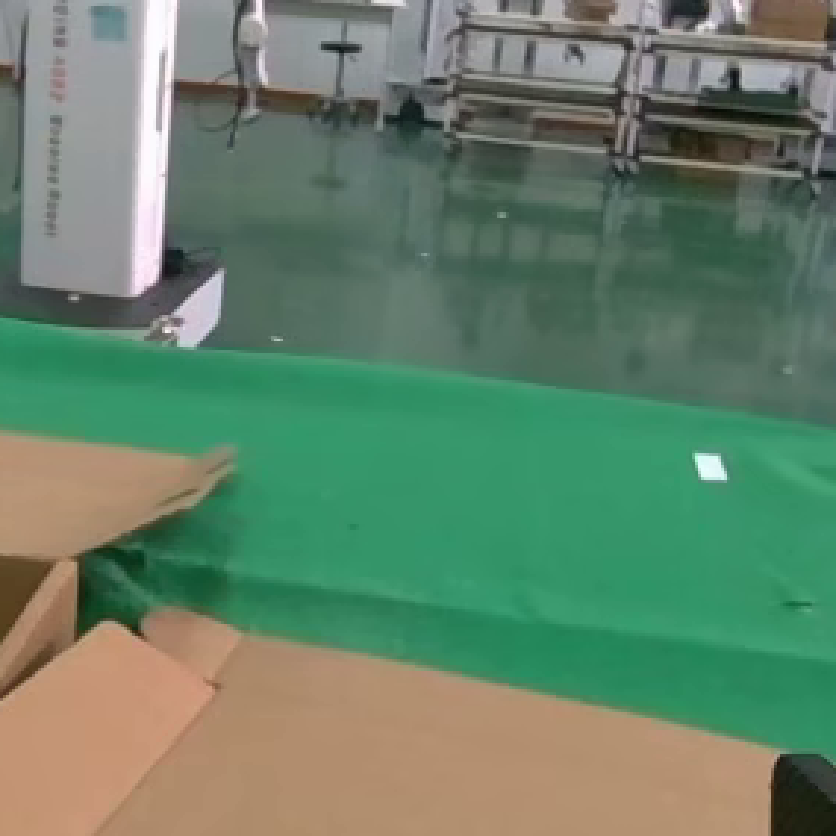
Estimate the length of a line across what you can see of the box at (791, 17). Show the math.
Physical size ≈ 38.6 cm
Edge pixels: (753, 14), (826, 20)
Apparent size = √((826 − 753)² + (20 − 14)²) = 73 px
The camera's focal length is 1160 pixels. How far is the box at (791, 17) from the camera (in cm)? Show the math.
Distance from the camera = focal length × physical size / apparent size = 1160 × 38.6 / 73 = 613.4 cm
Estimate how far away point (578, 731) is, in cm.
43.0
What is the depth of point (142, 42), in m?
2.481
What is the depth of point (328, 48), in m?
6.797
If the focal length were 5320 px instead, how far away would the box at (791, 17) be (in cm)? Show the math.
Distance from the camera = focal length × physical size / apparent size = 5320 × 38.6 / 73 = 2813.0 cm
